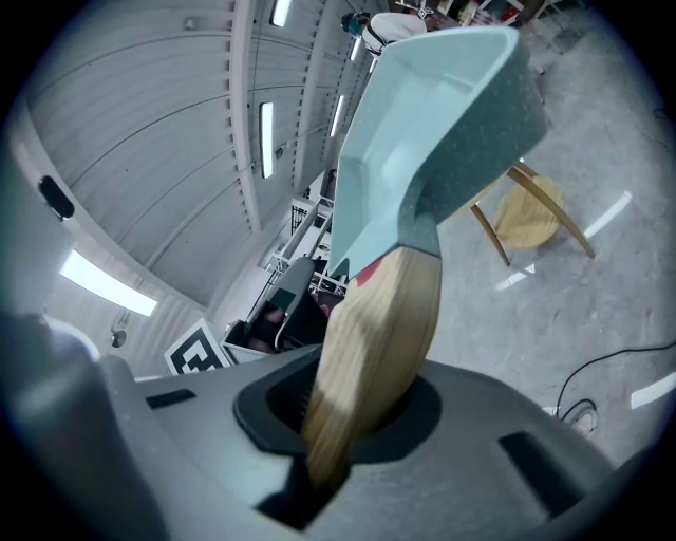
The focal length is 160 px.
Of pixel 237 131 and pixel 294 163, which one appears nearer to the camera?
pixel 237 131

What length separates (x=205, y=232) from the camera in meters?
2.022

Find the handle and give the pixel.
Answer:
(375, 329)

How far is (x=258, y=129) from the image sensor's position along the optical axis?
1936mm

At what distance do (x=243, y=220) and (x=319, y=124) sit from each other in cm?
351.8

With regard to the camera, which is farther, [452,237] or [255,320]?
[452,237]

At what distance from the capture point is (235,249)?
9.867 ft

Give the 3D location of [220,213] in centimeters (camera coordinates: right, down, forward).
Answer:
(-194.1, -86.4, 217.4)

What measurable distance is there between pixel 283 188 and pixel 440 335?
451.0cm

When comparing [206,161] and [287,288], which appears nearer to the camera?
[287,288]

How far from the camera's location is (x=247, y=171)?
2.074 meters

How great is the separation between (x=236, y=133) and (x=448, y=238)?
291.5 centimetres

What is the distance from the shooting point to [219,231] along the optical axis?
232.9 cm

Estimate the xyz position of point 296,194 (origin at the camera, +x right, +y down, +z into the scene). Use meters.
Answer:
(-1.242, -2.072, 4.274)

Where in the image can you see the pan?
(433, 117)

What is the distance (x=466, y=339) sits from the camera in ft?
2.834

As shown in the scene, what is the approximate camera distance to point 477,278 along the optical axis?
928 mm

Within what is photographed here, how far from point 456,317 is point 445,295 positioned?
269 millimetres

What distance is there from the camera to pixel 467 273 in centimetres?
105.2
